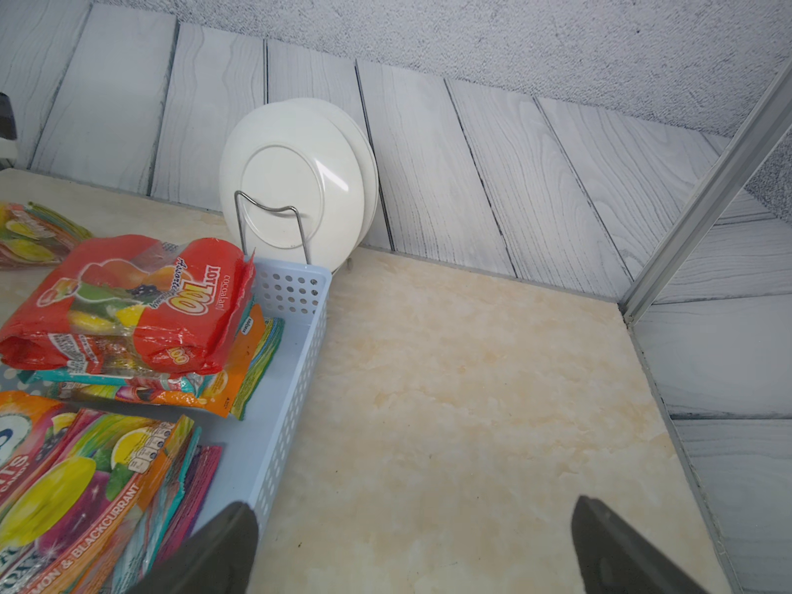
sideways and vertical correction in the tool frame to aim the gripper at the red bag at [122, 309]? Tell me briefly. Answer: It's 23.4 cm to the left and 2.4 cm down.
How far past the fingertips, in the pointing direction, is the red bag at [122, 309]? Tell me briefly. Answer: About 17.3 cm along the axis.
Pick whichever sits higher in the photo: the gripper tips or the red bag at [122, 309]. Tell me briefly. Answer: The red bag at [122, 309] is higher in the photo.
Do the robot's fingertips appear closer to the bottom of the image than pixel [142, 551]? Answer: No.
